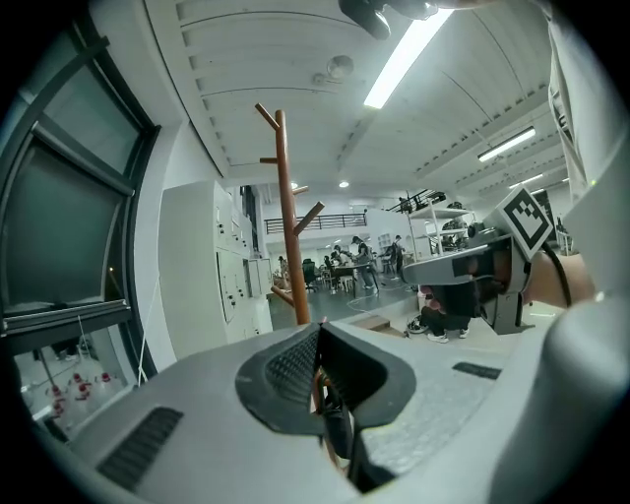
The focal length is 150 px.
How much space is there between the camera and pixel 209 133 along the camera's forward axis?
3.965ft

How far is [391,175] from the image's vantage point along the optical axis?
2735 mm

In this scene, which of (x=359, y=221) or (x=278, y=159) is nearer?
(x=278, y=159)

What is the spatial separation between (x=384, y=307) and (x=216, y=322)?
247.3cm

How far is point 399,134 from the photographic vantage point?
169.0cm

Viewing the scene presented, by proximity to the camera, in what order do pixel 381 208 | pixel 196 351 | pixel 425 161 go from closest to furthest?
1. pixel 196 351
2. pixel 425 161
3. pixel 381 208

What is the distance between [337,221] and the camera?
19.499 feet

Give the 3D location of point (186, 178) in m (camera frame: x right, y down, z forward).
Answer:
(-1.176, -0.648, 1.019)

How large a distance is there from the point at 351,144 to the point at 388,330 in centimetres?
277.0

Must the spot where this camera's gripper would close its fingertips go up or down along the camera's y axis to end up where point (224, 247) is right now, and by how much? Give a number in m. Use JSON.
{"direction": "up", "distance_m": 0.068}

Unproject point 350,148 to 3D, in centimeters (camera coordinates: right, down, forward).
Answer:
(51.6, -150.6, 191.9)

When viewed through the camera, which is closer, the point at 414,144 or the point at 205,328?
the point at 205,328

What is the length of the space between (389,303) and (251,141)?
338.4 cm

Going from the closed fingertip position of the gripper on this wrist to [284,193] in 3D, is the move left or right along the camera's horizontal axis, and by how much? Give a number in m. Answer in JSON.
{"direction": "left", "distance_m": 0.082}

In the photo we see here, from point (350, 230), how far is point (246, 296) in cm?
507.2

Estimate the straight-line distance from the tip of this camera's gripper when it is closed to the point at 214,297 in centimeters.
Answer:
87.9

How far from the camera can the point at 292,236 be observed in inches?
12.99

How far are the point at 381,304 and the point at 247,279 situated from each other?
2.300 metres

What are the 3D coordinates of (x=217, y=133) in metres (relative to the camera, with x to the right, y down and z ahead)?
(-1.205, -1.422, 1.332)

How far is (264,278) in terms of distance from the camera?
1648mm

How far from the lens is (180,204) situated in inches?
28.83

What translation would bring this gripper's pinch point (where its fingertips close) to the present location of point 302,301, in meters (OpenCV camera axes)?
(-0.038, 0.062, 0.209)

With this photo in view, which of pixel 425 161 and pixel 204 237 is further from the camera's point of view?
pixel 425 161

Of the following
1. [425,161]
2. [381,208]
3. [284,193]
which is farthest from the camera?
[381,208]

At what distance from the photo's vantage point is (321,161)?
2335 mm

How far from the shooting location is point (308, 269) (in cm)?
492.2

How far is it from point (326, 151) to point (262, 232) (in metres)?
4.618
